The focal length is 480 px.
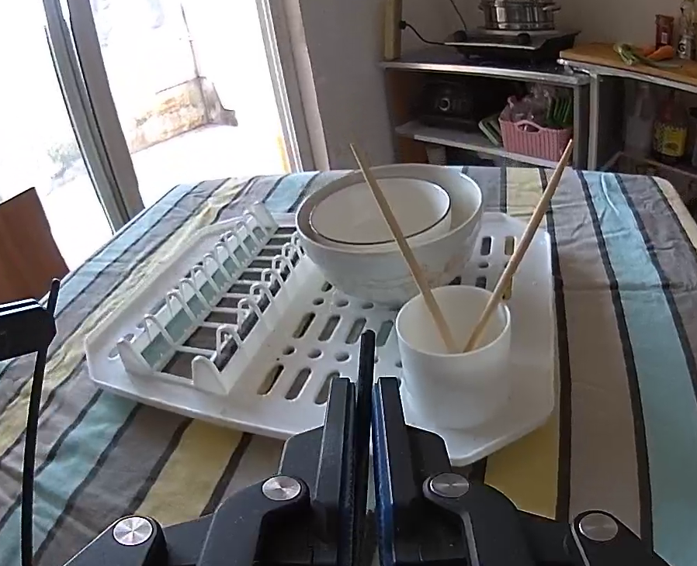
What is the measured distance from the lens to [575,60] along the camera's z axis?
3.432ft

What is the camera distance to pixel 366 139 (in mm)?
1619

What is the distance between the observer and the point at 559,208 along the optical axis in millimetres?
493

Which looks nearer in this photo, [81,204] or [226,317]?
[226,317]

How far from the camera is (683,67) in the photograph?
93.4 cm

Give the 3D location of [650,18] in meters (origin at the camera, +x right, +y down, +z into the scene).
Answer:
(0.973, -0.851, 1.143)

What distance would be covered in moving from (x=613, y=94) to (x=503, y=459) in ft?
4.26

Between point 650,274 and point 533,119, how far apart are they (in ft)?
3.32

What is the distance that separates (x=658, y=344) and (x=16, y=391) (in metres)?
0.57

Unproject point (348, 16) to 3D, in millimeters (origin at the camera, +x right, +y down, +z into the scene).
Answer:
(-4, -853, 1365)

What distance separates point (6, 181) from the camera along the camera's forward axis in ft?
3.35

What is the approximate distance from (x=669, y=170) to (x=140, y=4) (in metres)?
2.87

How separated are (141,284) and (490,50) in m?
1.21

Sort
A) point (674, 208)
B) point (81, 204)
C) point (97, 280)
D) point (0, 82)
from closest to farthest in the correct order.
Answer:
point (674, 208)
point (97, 280)
point (0, 82)
point (81, 204)

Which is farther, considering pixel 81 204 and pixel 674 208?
pixel 81 204

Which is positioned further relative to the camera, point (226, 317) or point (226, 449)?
point (226, 317)

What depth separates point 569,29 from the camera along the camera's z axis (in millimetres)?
1291

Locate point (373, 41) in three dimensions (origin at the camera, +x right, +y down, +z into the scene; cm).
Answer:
(8.2, -80.8, 145.8)

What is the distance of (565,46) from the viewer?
1.29m

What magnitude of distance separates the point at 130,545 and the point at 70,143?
1.36 meters

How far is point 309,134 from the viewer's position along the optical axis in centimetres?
154.7

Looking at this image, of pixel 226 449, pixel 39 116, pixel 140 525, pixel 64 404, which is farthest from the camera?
pixel 39 116

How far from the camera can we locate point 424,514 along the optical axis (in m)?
0.07
